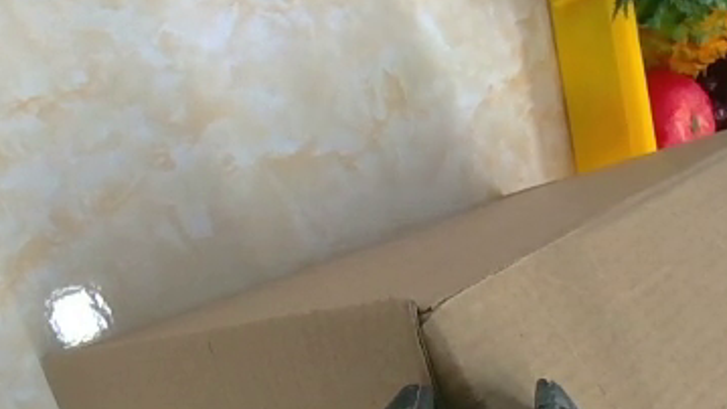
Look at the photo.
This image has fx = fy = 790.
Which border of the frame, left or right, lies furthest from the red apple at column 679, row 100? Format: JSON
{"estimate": "left"}

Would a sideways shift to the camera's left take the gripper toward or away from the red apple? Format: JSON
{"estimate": "away from"}

